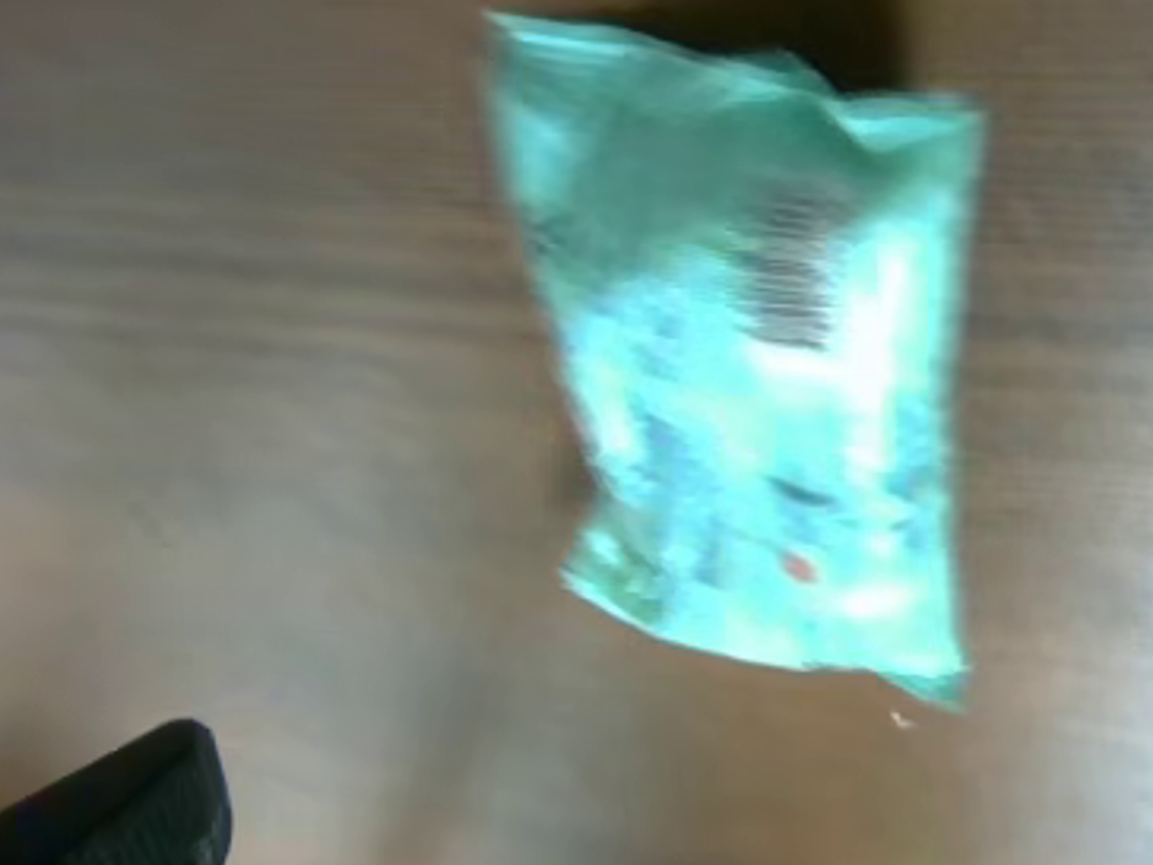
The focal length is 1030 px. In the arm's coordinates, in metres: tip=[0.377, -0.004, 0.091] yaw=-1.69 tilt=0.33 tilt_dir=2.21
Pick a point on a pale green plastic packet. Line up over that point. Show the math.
Pale green plastic packet: pixel (742, 204)
Spot straight below the gripper: (832, 377)
Offset right in the image ≈ -0.014 m
Offset up in the image ≈ 0.024 m
Image right, in the arm's axes = (cos(yaw), sin(yaw)) = (cos(-1.69), sin(-1.69)) = (-0.119, -0.993)
Image up, in the arm's axes = (-sin(yaw), cos(yaw)) = (0.993, -0.119)
Move = offset right × image right + offset up × image up = -0.014 × (-0.119, -0.993) + 0.024 × (0.993, -0.119) = (0.025, 0.011) m
Goal = tip + move = (0.377, -0.004) + (0.025, 0.011) = (0.402, 0.007) m
Distance to move = √(0.025² + 0.011²) = 0.027 m
Lined up to begin with (within 0.02 m)? 0.027 ≥ 0.02, so no
